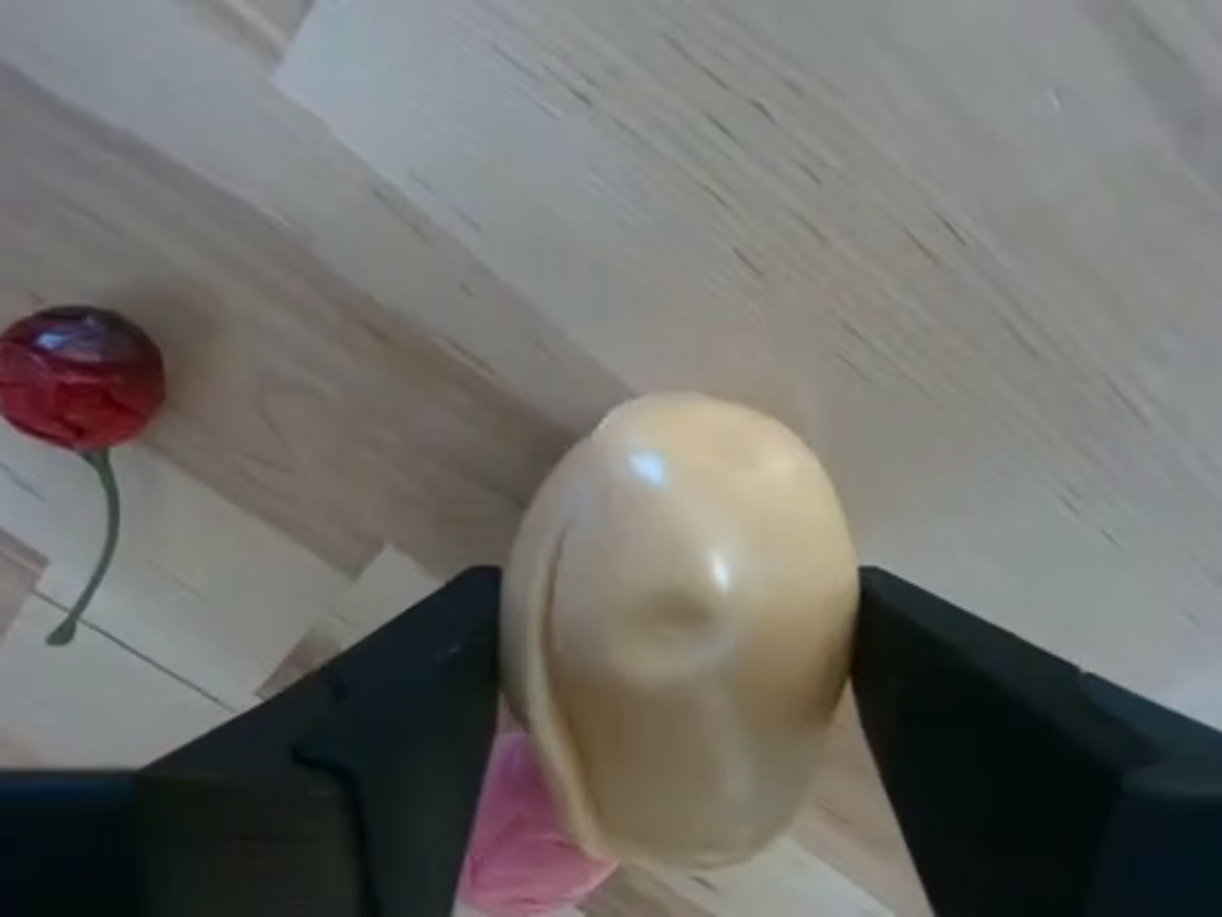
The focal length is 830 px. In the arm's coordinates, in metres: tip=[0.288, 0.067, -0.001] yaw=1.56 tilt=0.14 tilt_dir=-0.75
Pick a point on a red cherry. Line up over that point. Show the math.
Red cherry: at (77, 380)
Spot straight below the gripper: (691, 610)
Offset right in the image ≈ -0.079 m
Offset up in the image ≈ 0.030 m
Image right, in the arm's axes = (cos(yaw), sin(yaw)) = (cos(1.56), sin(1.56)) = (0.011, 1.000)
Image up, in the arm's axes = (-sin(yaw), cos(yaw)) = (-1.000, 0.011)
Move = offset right × image right + offset up × image up = -0.079 × (0.011, 1.000) + 0.030 × (-1.000, 0.011) = (-0.031, -0.079) m
New position = tip + move = (0.288, 0.067) + (-0.031, -0.079) = (0.257, -0.012) m
Distance to move = √((-0.031)² + (-0.079)²) = 0.085 m
Lined up before moving (within 0.02 m)? 0.085 ≥ 0.02, so no
